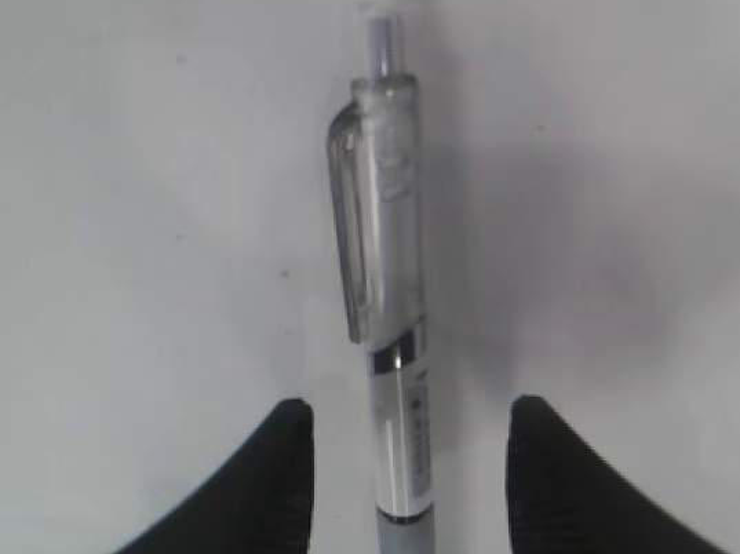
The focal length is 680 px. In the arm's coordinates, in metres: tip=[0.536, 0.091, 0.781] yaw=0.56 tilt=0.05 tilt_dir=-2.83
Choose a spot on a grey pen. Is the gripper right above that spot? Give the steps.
Grey pen: pixel (374, 132)
Where the gripper would land: (412, 422)
Offset right in the picture ≈ -0.007 m
Offset up in the picture ≈ 0.054 m
Picture right, in the arm's axes = (cos(yaw), sin(yaw)) = (cos(0.56), sin(0.56)) = (0.847, 0.531)
Picture up, in the arm's axes = (-sin(yaw), cos(yaw)) = (-0.531, 0.847)
Move = offset right × picture right + offset up × picture up = -0.007 × (0.847, 0.531) + 0.054 × (-0.531, 0.847) = (-0.035, 0.042) m
Goal = tip + move = (0.536, 0.091) + (-0.035, 0.042) = (0.501, 0.133) m
Distance to move = √((-0.035)² + 0.042²) = 0.055 m
Lined up (within 0.02 m)? 0.055 ≥ 0.02, so no
